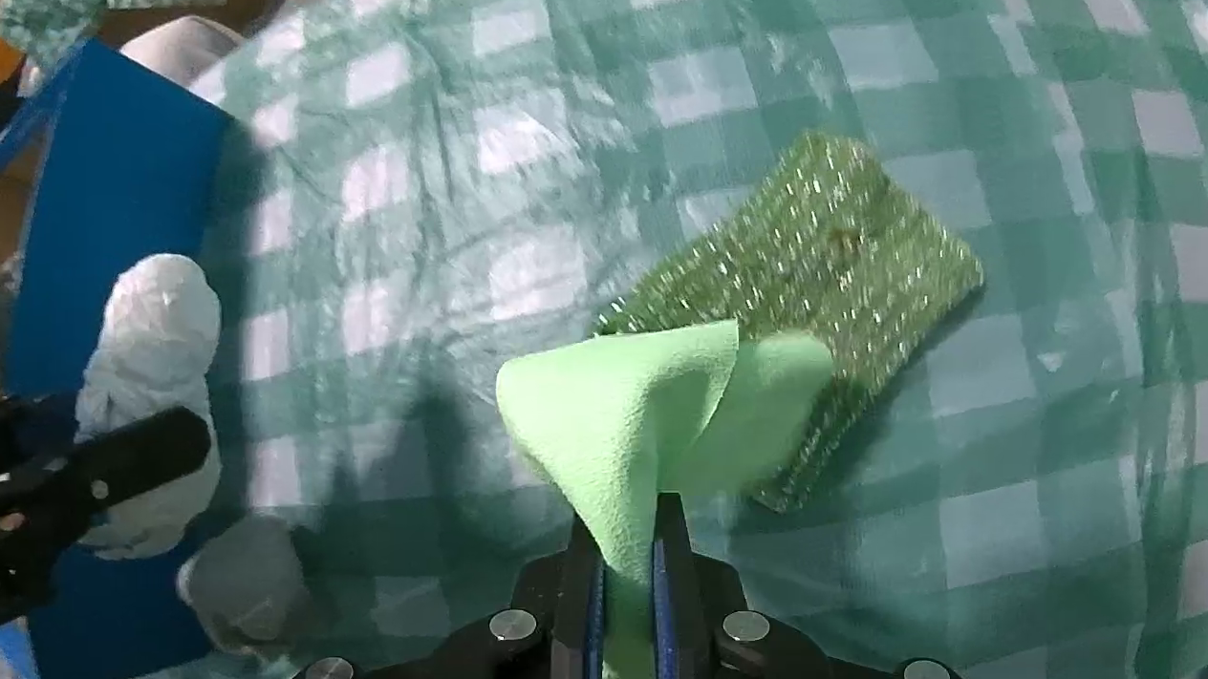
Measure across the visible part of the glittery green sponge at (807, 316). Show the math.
Real size ~ 7.2 cm
Opposite edges: (719, 221), (881, 397)
Apparent size = sqrt((881 - 719)**2 + (397 - 221)**2) = 239 px
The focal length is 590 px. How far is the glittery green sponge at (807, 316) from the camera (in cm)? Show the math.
Depth = focal length * real size / apparent size = 590 * 7.2 / 239 = 17.8 cm
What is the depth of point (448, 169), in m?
0.215
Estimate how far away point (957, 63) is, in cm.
17.0
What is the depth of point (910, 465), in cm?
16.4
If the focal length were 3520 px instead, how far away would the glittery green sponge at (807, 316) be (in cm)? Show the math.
Depth = focal length * real size / apparent size = 3520 * 7.2 / 239 = 106.0 cm
